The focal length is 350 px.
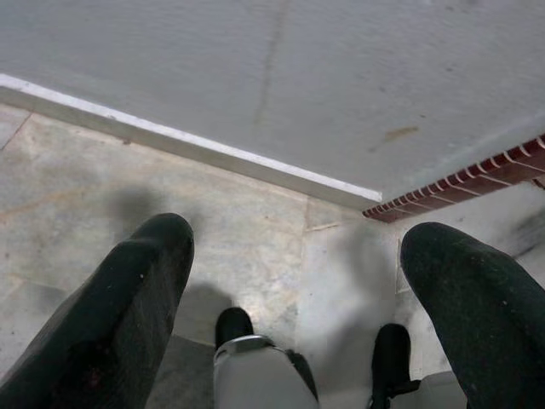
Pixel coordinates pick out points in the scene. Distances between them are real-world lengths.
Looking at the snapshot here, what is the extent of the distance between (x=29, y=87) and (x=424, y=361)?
2.919 feet

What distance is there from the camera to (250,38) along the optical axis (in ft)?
1.143

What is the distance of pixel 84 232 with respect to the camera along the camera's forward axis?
62.0 centimetres

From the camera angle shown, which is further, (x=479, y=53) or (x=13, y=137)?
(x=13, y=137)

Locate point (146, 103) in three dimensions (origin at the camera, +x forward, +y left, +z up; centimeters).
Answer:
(53.6, 20.2, 16.0)

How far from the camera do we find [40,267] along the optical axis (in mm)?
597

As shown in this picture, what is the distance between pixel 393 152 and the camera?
0.494m

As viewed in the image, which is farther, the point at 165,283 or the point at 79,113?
the point at 79,113

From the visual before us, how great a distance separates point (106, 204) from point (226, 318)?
0.995 feet

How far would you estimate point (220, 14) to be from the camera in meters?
0.327

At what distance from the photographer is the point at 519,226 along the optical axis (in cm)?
80.2

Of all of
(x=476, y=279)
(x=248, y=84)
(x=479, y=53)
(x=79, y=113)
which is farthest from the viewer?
(x=79, y=113)

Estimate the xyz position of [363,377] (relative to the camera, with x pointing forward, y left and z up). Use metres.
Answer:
(0.674, -0.171, -0.334)

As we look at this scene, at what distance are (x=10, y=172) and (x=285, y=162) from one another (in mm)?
495

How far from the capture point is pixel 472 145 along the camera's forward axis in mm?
430

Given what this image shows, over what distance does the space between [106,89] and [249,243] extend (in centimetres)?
35.7

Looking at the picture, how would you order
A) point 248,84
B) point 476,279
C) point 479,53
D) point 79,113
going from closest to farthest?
point 476,279
point 479,53
point 248,84
point 79,113

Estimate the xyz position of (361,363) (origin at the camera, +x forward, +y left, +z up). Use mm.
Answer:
(678, -168, -309)

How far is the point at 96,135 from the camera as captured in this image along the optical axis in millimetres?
655

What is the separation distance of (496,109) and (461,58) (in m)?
0.087

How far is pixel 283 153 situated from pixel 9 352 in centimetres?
55.7

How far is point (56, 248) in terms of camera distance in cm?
60.7
